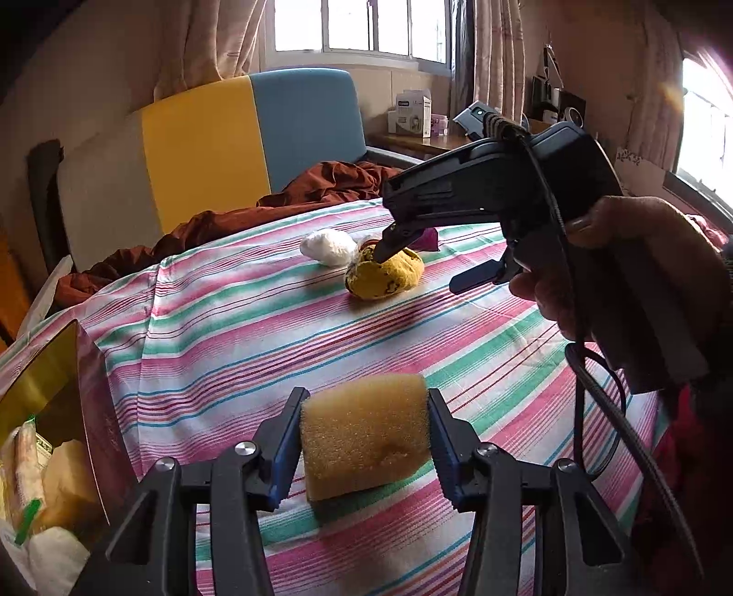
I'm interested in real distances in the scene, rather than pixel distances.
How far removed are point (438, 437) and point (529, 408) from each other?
0.121 m

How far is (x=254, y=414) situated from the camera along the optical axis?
0.170 m

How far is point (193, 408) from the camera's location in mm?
173

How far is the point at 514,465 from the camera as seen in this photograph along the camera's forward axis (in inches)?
2.52

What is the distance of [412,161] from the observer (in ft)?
2.518

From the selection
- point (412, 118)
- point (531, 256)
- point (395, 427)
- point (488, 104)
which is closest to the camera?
point (395, 427)

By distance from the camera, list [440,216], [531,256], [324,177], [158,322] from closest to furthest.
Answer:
[531,256]
[440,216]
[158,322]
[324,177]

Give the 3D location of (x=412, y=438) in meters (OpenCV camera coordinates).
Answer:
(0.019, 0.047, 0.106)

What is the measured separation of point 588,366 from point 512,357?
80mm

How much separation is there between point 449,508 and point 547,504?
0.275 ft

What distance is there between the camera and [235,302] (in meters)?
0.255

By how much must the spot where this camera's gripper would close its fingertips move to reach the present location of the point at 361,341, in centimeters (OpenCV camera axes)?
(-0.2, -1.9, 9.0)

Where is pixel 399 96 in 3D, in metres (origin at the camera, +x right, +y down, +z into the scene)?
(0.157, -1.031, 0.985)

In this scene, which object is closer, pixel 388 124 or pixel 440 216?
pixel 440 216

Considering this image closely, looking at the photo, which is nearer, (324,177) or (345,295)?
(345,295)

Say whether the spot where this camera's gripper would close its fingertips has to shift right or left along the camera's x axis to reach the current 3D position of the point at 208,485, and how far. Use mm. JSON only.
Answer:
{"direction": "left", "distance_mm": 44}

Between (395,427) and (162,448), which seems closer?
(395,427)

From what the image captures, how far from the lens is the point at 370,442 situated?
0.339ft

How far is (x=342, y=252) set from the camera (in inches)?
11.20

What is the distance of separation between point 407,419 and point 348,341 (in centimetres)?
11.9

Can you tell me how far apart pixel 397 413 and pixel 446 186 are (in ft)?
0.391

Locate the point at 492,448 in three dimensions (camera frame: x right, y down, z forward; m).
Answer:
(0.038, 0.038, 0.073)

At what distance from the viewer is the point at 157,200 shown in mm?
631

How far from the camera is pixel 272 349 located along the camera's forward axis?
213 millimetres

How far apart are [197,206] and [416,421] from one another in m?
0.904

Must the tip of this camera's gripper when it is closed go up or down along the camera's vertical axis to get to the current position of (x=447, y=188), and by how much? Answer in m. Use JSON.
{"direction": "up", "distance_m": 0.108}

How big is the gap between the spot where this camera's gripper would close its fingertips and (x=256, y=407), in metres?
0.088
